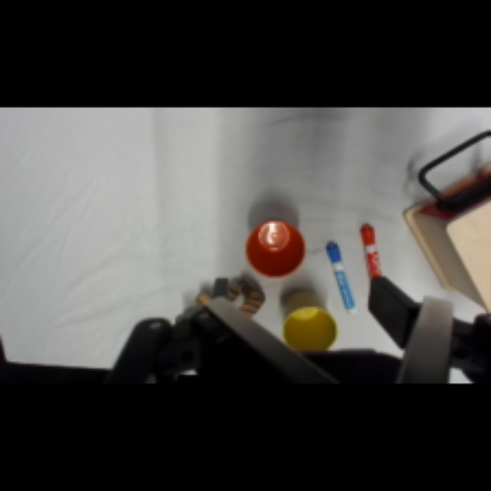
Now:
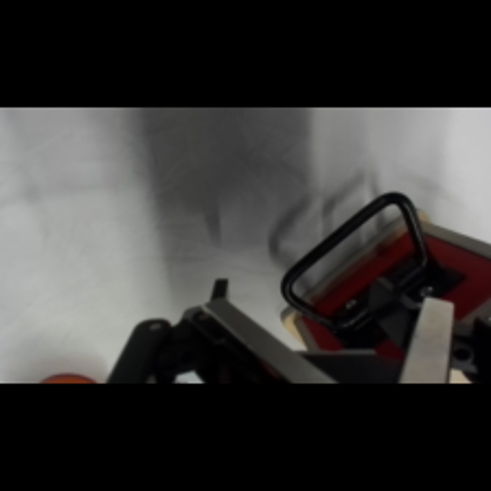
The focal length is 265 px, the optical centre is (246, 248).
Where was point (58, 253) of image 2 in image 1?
[297, 149]
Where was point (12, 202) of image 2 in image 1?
[288, 122]
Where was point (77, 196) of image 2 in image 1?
[316, 123]
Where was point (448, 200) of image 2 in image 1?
out of view
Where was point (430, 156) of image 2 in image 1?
out of view
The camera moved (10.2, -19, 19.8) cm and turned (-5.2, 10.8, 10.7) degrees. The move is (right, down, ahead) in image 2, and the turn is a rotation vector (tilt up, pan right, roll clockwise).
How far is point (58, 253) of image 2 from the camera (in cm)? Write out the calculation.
In image 1: (297, 149)
Lens distortion: small
Without the rotation = (297, 149) rotated by (5.2, -10.8, -10.7) degrees = (226, 119)
Disparity in x = 226 - 58 = 168 px
Pixels from centre = 226 - 246 = -20 px
Depth = (focal length · move right - pixels from centre · move ahead) / disparity = (265 · 10.2 - (-20) · 19.8) / 168 = (2703 - (-396)) / 168 = 3099 / 168 = 18.4 cm
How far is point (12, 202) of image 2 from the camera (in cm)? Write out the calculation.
In image 1: (288, 122)
Lens distortion: small
Without the rotation = (288, 122) rotated by (5.2, -10.8, -10.7) degrees = (211, 90)
Disparity in x = 211 - 12 = 199 px
Pixels from centre = 211 - 246 = -35 px
Depth = (focal length · move right - pixels from centre · move ahead) / disparity = (265 · 10.2 - (-35) · 19.8) / 199 = (2703 - (-693)) / 199 = 3396 / 199 = 17.1 cm
